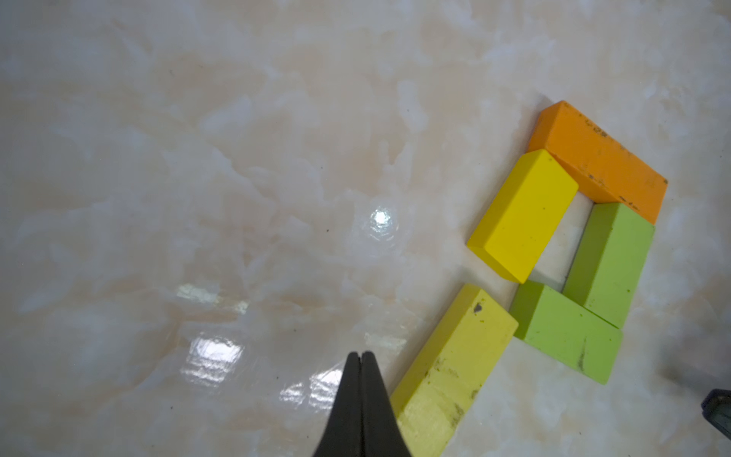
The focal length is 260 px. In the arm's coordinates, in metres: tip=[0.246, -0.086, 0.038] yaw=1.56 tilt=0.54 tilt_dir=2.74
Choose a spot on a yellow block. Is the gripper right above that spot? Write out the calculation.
Yellow block: at (438, 389)
Where the gripper would land: (349, 336)
Gap right in the image ~ 0.039 m
Gap up in the image ~ -0.022 m
Image right, in the arm's axes = (cos(yaw), sin(yaw)) = (cos(1.56), sin(1.56)) = (0.011, 1.000)
Image up, in the arm's axes = (-sin(yaw), cos(yaw)) = (-1.000, 0.011)
Move = gap right * image right + gap up * image up = 0.039 * (0.011, 1.000) + (-0.022) * (-1.000, 0.011) = (0.022, 0.039) m
Target = tip + move = (0.246, -0.086) + (0.022, 0.039) = (0.268, -0.047) m
Distance to move = sqrt(0.022**2 + 0.039**2) = 0.045 m
Lined up (within 0.02 m)? 0.045 >= 0.02, so no
